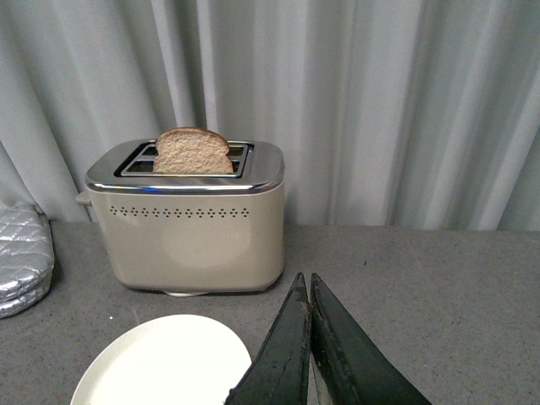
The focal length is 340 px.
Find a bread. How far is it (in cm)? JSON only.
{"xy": [192, 152], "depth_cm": 42.4}
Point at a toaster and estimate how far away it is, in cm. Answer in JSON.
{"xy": [187, 221], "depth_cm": 40.9}
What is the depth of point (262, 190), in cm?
39.5
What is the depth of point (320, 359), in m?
0.080
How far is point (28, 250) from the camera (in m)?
0.516
